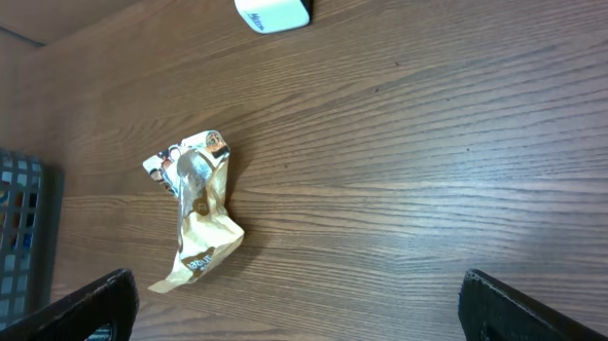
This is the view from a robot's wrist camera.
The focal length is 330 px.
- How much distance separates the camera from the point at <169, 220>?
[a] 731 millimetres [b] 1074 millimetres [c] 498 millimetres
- [c] 498 millimetres
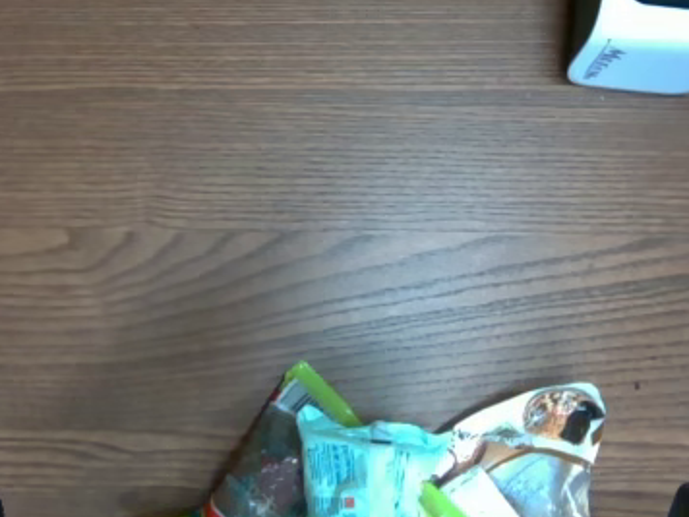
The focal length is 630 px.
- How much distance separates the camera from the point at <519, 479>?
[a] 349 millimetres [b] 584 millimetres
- [a] 349 millimetres
